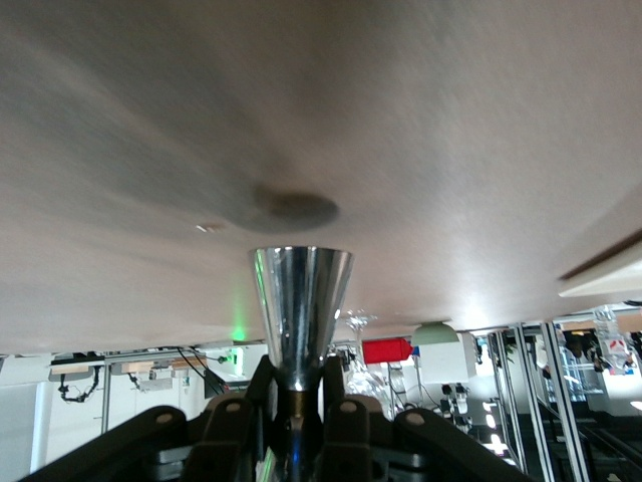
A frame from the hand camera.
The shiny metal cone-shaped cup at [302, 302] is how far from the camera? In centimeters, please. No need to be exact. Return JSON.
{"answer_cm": 12}
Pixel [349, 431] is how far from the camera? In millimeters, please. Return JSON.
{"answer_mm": 102}
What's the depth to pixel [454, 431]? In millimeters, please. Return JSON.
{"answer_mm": 105}
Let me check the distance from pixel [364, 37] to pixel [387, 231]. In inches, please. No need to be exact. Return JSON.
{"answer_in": 5}
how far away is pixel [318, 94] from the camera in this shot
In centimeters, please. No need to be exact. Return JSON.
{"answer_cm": 8}
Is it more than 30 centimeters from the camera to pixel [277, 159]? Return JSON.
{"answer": false}
